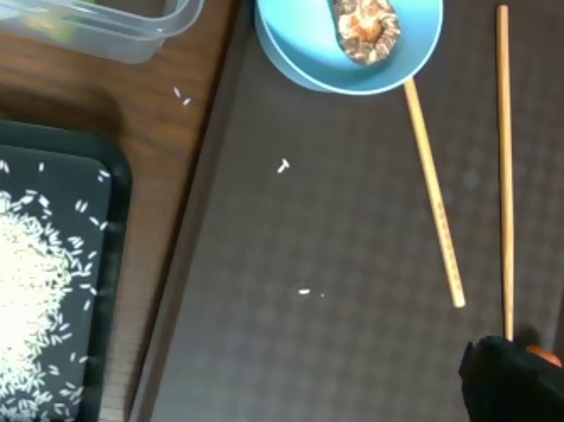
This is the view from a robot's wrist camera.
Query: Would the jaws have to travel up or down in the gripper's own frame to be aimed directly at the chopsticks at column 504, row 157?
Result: down
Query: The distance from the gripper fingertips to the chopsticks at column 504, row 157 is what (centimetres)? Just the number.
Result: 37.0
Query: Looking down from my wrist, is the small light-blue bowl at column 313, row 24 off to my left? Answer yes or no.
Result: No.
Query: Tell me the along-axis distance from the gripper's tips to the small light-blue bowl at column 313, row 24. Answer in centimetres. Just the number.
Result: 30.5
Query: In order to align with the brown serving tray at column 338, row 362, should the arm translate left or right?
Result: right
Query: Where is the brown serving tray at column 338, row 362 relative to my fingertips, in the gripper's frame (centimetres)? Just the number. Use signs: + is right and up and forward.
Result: (8.7, -19.5, 19.6)
